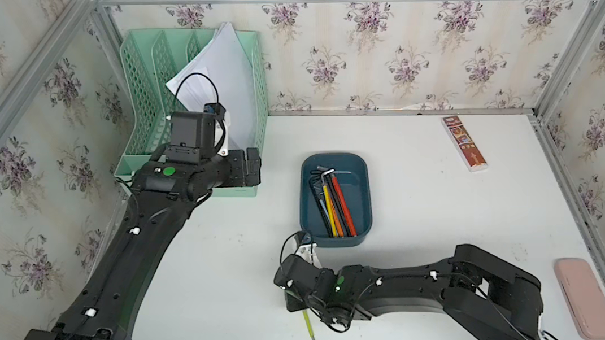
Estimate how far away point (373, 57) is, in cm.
114.9
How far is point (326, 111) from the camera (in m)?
1.272
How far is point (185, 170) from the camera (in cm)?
54.7
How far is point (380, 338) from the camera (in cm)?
83.5
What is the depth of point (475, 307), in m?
0.484
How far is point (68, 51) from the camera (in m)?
0.849
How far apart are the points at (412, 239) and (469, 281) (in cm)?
44.0
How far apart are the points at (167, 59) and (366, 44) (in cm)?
52.4
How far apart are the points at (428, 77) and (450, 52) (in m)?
0.098
